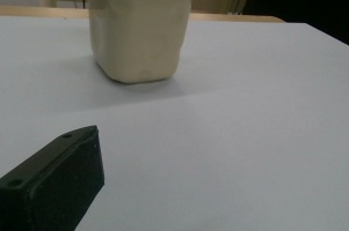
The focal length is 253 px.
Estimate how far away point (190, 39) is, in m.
0.402
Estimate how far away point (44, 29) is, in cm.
31.4
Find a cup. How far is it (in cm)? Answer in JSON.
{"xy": [139, 37], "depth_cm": 22.8}
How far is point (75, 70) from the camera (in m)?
0.263
